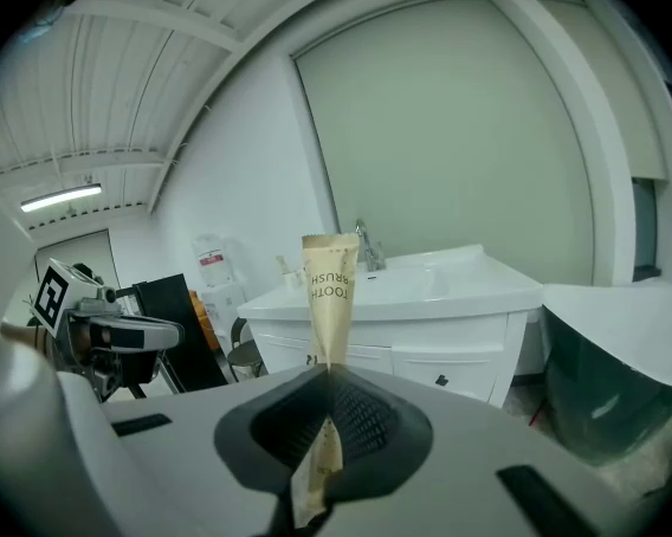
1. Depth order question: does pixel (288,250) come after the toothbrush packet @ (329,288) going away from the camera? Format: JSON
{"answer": true}
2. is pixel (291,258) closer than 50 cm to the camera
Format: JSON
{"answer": false}
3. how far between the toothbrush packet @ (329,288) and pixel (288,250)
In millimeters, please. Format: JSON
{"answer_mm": 1063}
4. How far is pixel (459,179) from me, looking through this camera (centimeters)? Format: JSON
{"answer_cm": 75}
